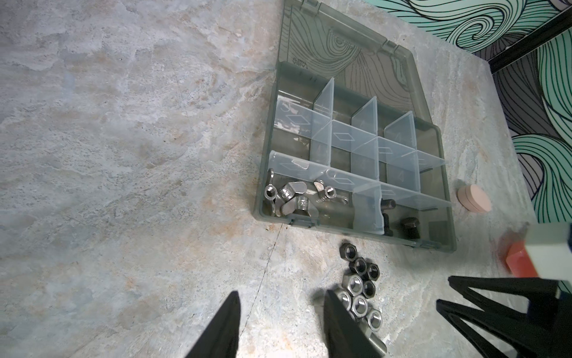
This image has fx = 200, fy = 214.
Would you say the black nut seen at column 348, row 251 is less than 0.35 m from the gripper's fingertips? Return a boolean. true
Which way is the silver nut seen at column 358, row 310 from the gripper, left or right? right
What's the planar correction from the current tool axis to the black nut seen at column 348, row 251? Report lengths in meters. right 0.097 m, then down 0.119 m
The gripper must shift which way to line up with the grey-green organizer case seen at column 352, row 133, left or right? right
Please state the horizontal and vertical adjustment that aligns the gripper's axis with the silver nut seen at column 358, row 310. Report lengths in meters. right 0.102 m, then down 0.168 m
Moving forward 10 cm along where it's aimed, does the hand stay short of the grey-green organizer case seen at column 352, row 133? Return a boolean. true
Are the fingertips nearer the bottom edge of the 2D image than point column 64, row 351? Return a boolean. false
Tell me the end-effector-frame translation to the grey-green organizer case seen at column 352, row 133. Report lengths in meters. right 0.101 m, then up 0.021 m, then forward 0.215 m
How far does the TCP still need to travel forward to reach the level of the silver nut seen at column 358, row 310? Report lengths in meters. 0.104 m
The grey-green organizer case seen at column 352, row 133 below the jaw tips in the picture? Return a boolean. false
